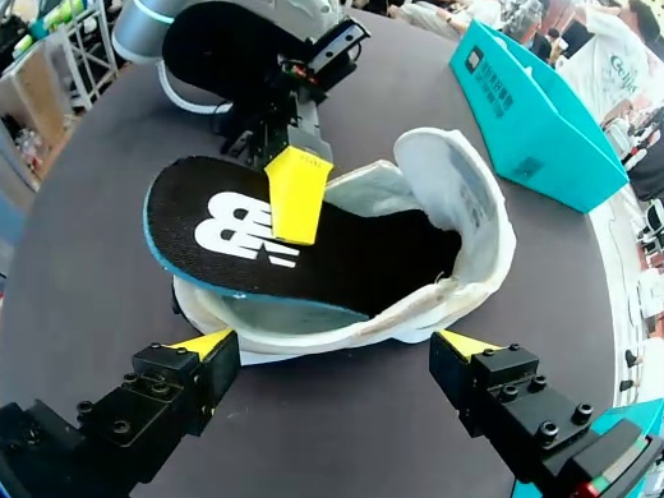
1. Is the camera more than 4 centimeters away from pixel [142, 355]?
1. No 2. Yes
2. Yes
